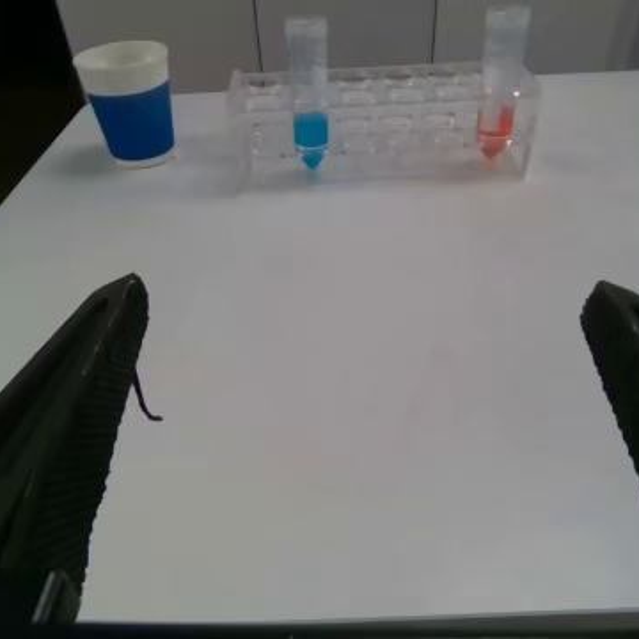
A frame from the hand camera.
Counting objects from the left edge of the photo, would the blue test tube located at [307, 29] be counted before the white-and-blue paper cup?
no
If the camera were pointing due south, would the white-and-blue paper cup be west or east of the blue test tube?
east
